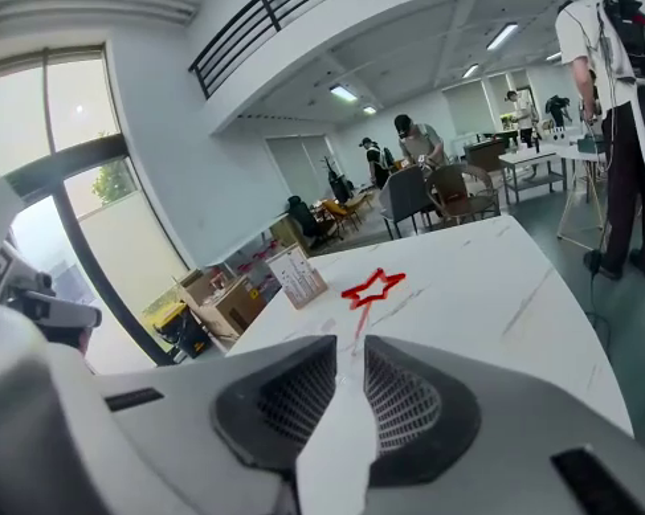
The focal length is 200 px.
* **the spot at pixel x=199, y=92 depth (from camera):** 2.41 m
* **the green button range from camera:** not in this picture
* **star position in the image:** x=374, y=287
